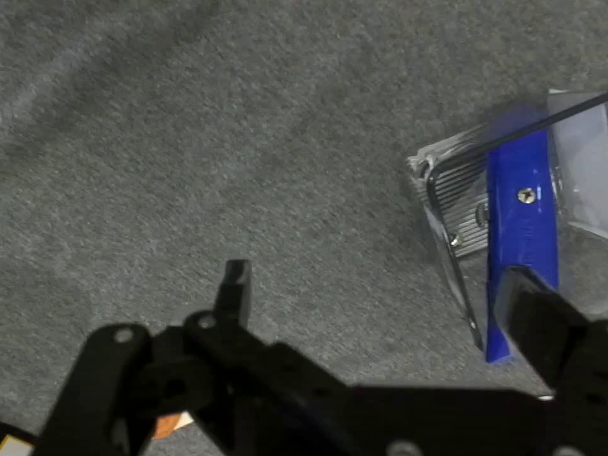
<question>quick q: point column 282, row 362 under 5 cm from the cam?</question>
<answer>No.</answer>
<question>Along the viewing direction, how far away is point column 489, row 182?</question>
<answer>Point column 489, row 182 has a depth from the camera of 22.4 cm.</answer>
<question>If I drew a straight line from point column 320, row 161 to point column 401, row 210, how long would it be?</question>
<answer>Point column 320, row 161 and point column 401, row 210 are 5.9 cm apart.</answer>
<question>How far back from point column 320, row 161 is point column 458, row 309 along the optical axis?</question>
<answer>The distance from the camera to point column 458, row 309 minus the distance to point column 320, row 161 comes out to 4.1 cm.</answer>
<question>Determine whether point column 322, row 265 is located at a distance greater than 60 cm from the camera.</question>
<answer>No.</answer>
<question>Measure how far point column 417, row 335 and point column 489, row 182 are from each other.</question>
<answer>Straight-line distance, point column 417, row 335 to point column 489, row 182: 13.0 cm.</answer>
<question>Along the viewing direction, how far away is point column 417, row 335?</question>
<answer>The camera depth at point column 417, row 335 is 31.3 cm.</answer>
